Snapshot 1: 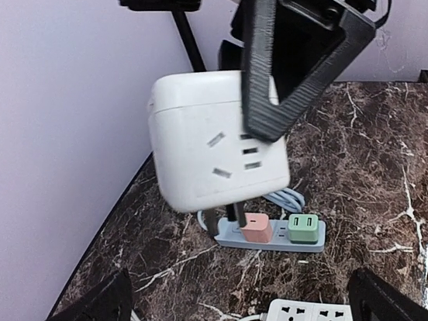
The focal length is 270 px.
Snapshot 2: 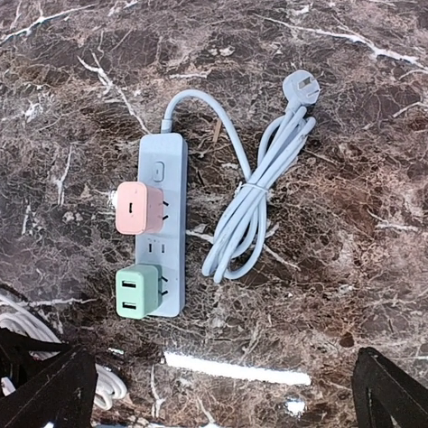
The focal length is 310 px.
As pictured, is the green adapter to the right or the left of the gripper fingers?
Left

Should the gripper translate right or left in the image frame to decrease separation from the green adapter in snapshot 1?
Right

